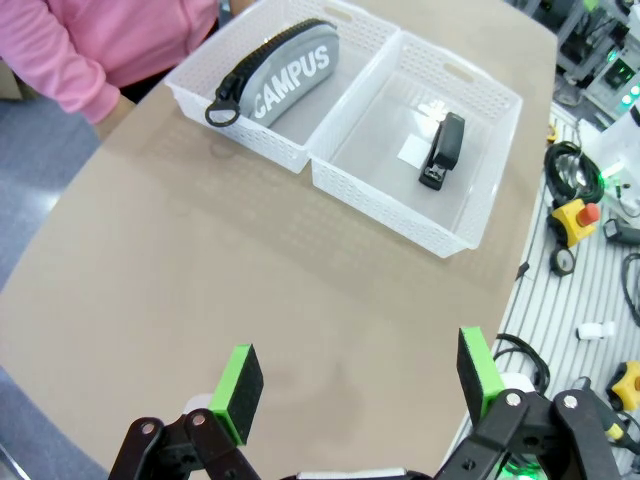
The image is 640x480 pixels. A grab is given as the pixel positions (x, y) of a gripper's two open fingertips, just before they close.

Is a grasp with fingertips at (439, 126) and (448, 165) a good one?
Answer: No

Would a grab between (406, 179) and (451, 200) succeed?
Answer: No

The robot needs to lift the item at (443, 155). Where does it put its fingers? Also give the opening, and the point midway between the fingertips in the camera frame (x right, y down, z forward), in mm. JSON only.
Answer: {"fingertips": [[421, 140], [463, 160]], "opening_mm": 66, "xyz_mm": [169, -133, 475]}

